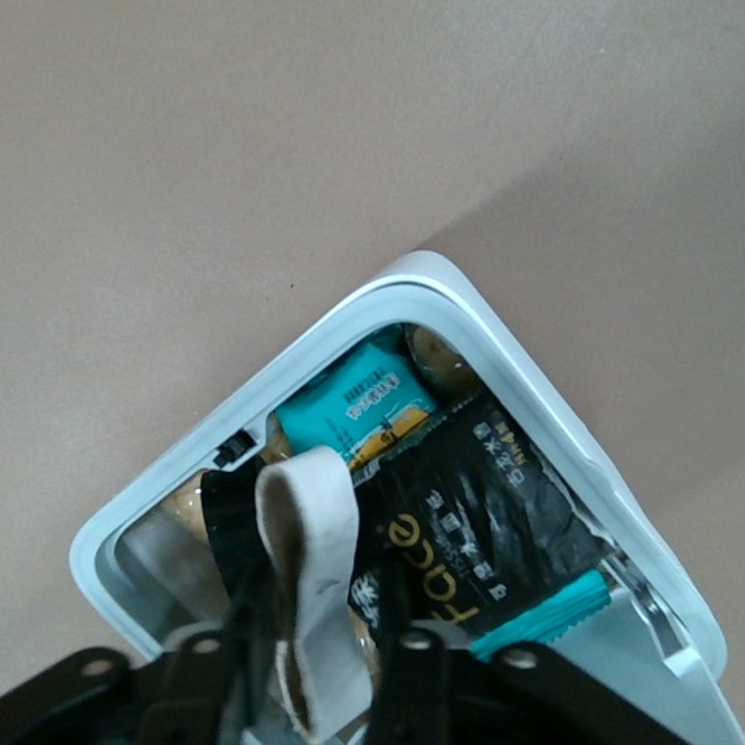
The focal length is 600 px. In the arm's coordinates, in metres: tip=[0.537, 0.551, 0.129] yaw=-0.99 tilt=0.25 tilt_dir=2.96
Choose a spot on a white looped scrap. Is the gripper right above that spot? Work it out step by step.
White looped scrap: at (317, 567)
Spot straight below the gripper: (326, 593)
Offset right in the picture ≈ 0.001 m
Offset up in the picture ≈ 0.016 m
Picture right, in the arm's axes = (cos(yaw), sin(yaw)) = (cos(-0.99), sin(-0.99)) = (0.549, -0.836)
Picture up, in the arm's axes = (-sin(yaw), cos(yaw)) = (0.836, 0.549)
Move = offset right × picture right + offset up × picture up = 0.001 × (0.549, -0.836) + 0.016 × (0.836, 0.549) = (0.014, 0.008) m
Goal = tip + move = (0.537, 0.551) + (0.014, 0.008) = (0.551, 0.559) m
Distance to move = √(0.014² + 0.008²) = 0.016 m
Lined up (within 0.02 m)? 0.016 < 0.02, so yes
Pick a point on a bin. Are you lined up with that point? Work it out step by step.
Bin: at (408, 283)
Spot straight below the gripper: (326, 593)
Offset right in the picture ≈ 0.022 m
Offset up in the picture ≈ 0.084 m
Picture right, in the arm's axes = (cos(yaw), sin(yaw)) = (cos(-0.99), sin(-0.99)) = (0.549, -0.836)
Picture up, in the arm's axes = (-sin(yaw), cos(yaw)) = (0.836, 0.549)
Move = offset right × picture right + offset up × picture up = 0.022 × (0.549, -0.836) + 0.084 × (0.836, 0.549) = (0.082, 0.028) m
Goal = tip + move = (0.537, 0.551) + (0.082, 0.028) = (0.619, 0.579) m
Distance to move = √(0.082² + 0.028²) = 0.087 m
Lined up (within 0.02 m)? 0.087 ≥ 0.02, so no
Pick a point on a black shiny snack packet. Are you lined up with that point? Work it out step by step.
Black shiny snack packet: at (486, 536)
Spot straight below the gripper: (326, 593)
Offset right in the picture ≈ 0.043 m
Offset up in the picture ≈ 0.014 m
Picture right, in the arm's axes = (cos(yaw), sin(yaw)) = (cos(-0.99), sin(-0.99)) = (0.549, -0.836)
Picture up, in the arm's axes = (-sin(yaw), cos(yaw)) = (0.836, 0.549)
Move = offset right × picture right + offset up × picture up = 0.043 × (0.549, -0.836) + 0.014 × (0.836, 0.549) = (0.035, -0.028) m
Goal = tip + move = (0.537, 0.551) + (0.035, -0.028) = (0.572, 0.523) m
Distance to move = √(0.035² + (-0.028)²) = 0.045 m
Lined up (within 0.02 m)? 0.045 ≥ 0.02, so no
